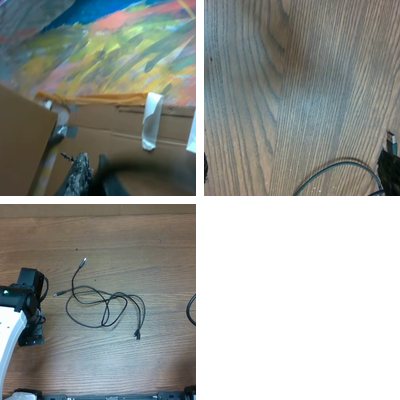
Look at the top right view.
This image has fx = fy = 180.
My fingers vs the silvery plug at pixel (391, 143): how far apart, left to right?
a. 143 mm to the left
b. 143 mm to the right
b. 143 mm to the right
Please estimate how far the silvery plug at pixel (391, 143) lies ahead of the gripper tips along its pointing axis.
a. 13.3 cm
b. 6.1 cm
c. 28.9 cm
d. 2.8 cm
a. 13.3 cm
